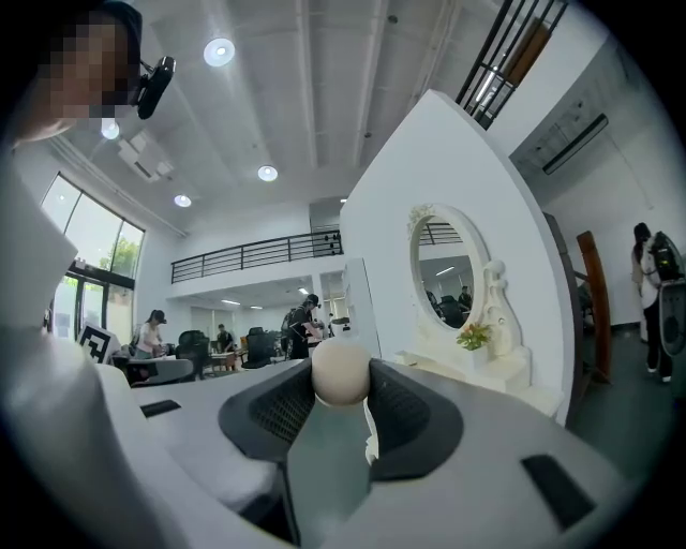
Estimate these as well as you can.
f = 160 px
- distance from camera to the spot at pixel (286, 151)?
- around 4.04 metres
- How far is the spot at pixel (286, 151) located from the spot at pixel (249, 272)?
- around 3.89 metres
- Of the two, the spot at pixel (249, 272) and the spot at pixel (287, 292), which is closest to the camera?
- the spot at pixel (249, 272)
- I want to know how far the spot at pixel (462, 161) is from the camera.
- around 0.47 metres
